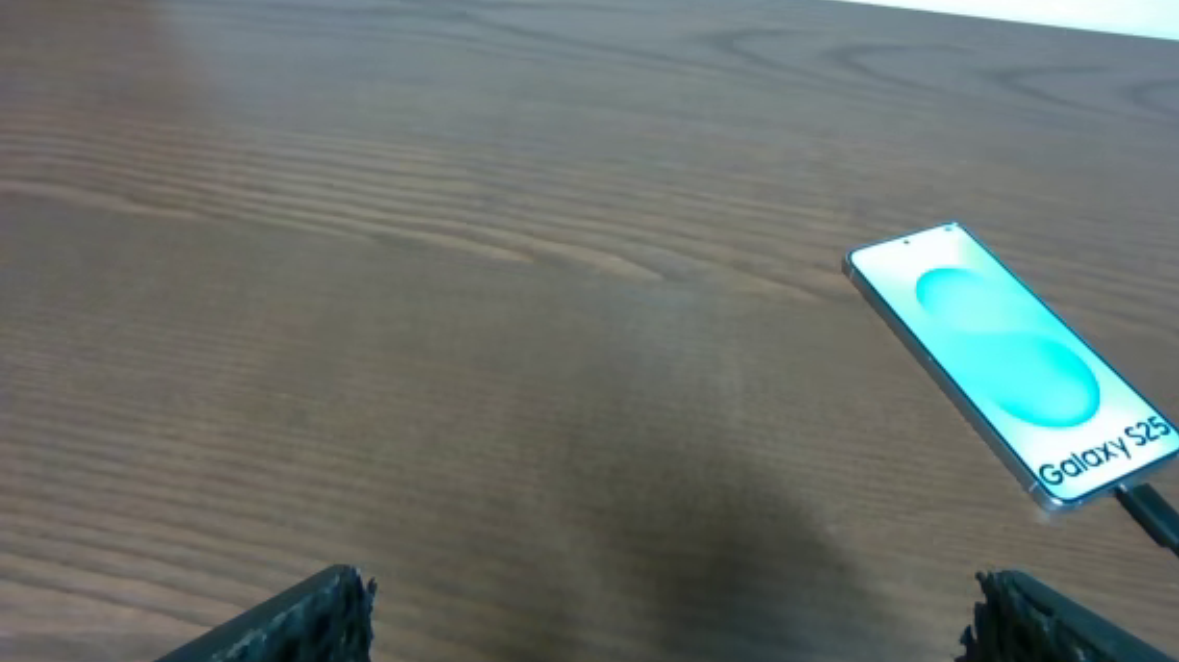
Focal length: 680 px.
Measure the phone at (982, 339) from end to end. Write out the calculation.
Physical size ~ 14.4 cm
Endpoints: (885, 242), (1126, 483)
Size in the image = sqrt((1126 - 885)**2 + (483 - 242)**2) = 341 px
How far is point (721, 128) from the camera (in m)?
0.40
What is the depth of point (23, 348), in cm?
26.4
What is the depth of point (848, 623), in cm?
21.5
